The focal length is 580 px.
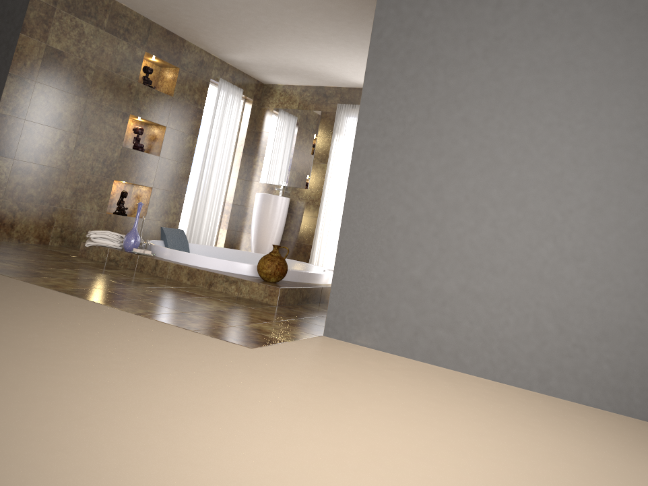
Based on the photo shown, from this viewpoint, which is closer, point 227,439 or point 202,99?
point 227,439

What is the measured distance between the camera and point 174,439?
1.57 m

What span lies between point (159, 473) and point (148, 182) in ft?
18.3

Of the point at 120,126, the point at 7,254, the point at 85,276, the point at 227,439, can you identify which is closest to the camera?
the point at 227,439

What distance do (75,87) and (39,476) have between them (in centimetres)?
496

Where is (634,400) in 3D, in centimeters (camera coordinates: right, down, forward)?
(134, 66, 273)

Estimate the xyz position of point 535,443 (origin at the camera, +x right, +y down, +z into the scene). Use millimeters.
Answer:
(690, 633, 2098)

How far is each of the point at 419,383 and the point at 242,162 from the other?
592cm

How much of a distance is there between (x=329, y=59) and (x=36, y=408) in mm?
5542

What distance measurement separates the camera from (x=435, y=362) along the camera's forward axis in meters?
3.12

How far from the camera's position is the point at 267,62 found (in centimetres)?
705

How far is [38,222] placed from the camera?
5.46m

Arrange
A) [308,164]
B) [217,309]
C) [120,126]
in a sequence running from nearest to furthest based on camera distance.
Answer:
[217,309] → [120,126] → [308,164]

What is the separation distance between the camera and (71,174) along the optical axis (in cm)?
566

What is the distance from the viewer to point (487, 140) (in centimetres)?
304

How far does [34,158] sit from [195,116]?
7.28 ft

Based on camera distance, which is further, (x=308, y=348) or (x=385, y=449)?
(x=308, y=348)

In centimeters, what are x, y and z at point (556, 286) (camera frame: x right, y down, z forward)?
(110, 20, 288)

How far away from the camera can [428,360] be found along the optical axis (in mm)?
3133

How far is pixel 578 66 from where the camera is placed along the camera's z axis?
284cm

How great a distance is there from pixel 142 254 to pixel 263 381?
2.90m

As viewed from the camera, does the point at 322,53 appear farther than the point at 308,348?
Yes

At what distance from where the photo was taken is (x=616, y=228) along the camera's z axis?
9.08 feet
